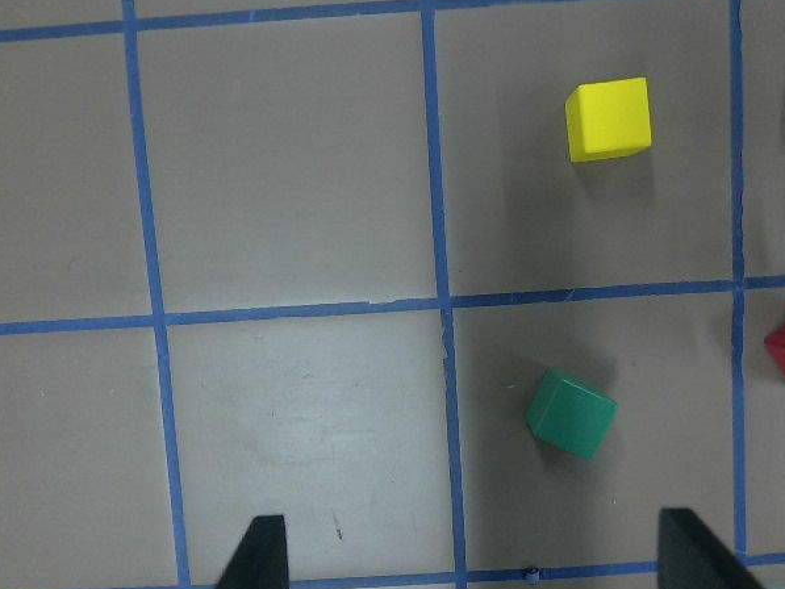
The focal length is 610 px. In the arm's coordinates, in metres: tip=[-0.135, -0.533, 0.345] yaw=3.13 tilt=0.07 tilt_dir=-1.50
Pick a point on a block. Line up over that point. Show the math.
Block: pixel (608, 113)
Spot straight below the gripper: (441, 357)
Error right in the picture ≈ 0.122 m
Error up in the picture ≈ 0.182 m
Picture right, in the arm's axes = (cos(yaw), sin(yaw)) = (cos(3.13), sin(3.13)) = (-1.000, 0.012)
Picture up, in the arm's axes = (-sin(yaw), cos(yaw)) = (-0.012, -1.000)
Move = error right × picture right + error up × picture up = 0.122 × (-1.000, 0.012) + 0.182 × (-0.012, -1.000) = (-0.124, -0.181) m
Target = tip + move = (-0.135, -0.533) + (-0.124, -0.181) = (-0.259, -0.714) m
Length of the move = √((-0.124)² + (-0.181)²) = 0.219 m
Already lined up (within 0.02 m)? 0.219 ≥ 0.02, so no
